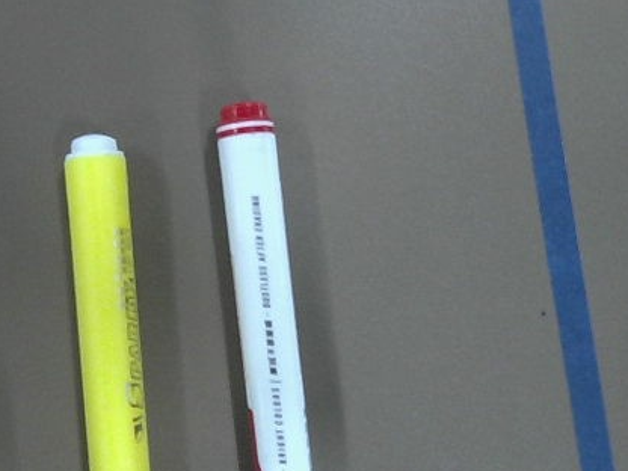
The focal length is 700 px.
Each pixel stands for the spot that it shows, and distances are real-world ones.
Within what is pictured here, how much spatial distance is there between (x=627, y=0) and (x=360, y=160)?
0.277 feet

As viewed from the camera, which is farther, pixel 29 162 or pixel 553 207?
pixel 553 207

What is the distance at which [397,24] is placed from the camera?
18.2cm

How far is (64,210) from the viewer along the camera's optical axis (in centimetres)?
16.8

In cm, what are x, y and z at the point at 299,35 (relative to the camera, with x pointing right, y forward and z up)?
(-0.4, 17.8, 5.1)

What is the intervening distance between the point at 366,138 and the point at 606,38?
70 millimetres

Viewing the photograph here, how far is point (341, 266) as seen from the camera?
0.590ft

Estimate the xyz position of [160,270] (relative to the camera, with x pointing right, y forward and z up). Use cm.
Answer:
(-3.8, 17.3, -0.9)

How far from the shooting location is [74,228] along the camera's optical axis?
0.534 ft

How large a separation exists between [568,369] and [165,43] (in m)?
0.134

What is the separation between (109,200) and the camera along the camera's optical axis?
0.533 ft

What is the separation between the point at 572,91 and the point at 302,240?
0.082 m

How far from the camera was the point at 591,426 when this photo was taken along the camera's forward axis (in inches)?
7.49

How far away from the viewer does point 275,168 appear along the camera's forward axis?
0.555 ft

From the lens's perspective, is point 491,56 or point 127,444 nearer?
point 127,444

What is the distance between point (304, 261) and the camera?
0.585 ft

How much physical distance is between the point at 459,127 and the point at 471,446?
8.2 cm

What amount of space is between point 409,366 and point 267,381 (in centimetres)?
3.9

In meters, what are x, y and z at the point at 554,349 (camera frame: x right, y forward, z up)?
(0.062, 0.189, -0.030)

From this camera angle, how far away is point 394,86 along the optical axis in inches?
7.16
